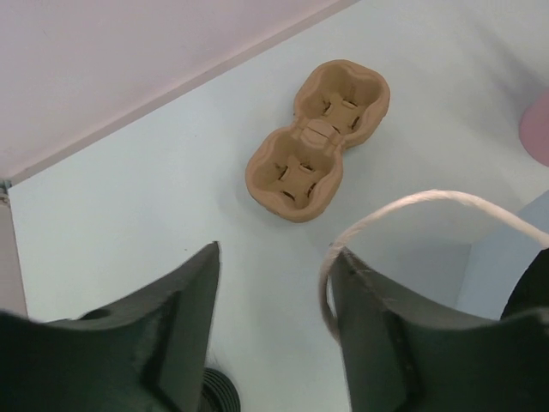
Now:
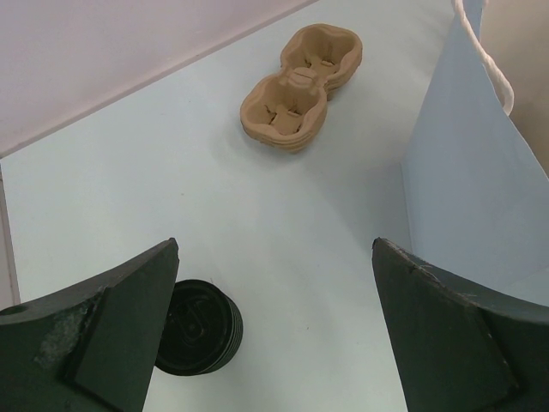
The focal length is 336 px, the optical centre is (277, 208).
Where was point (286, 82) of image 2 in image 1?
[299, 138]
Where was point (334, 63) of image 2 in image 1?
[356, 105]
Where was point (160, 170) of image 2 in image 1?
[164, 218]
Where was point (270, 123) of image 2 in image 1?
[280, 180]
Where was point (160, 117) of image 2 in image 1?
[164, 153]
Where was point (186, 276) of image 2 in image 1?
hidden
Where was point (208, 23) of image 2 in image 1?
[216, 40]
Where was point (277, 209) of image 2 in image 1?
[282, 278]
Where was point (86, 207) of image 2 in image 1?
[91, 253]
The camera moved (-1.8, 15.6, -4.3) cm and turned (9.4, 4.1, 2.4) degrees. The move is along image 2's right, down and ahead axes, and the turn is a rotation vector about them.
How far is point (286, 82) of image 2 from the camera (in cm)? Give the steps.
Match in image 1: (299, 138)
Lens distortion: small
With the camera's turn undone = (299, 138) rotated by (-9.4, -4.1, -2.4) degrees = (273, 194)
Parallax in y = 194 − 82 = 112 px
Pixels from centre = 194 − 208 = -14 px
Depth = (focal length × move down − pixels from centre × move ahead) ÷ parallax = (336 × 15.6 − (-14) × (-4.3)) ÷ 112 = (5241.6 − 60.2) ÷ 112 = 5181.4 ÷ 112 = 46.3 cm
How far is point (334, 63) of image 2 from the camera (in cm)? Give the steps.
Match in image 1: (356, 105)
Lens distortion: small
With the camera's turn undone = (356, 105) rotated by (-9.4, -4.1, -2.4) degrees = (326, 161)
Parallax in y = 161 − 63 = 98 px
Pixels from centre = 161 − 208 = -47 px
Depth = (focal length × move down − pixels from centre × move ahead) ÷ parallax = (336 × 15.6 − (-47) × (-4.3)) ÷ 98 = (5241.6 − 202.1) ÷ 98 = 5039.5 ÷ 98 = 51.4 cm
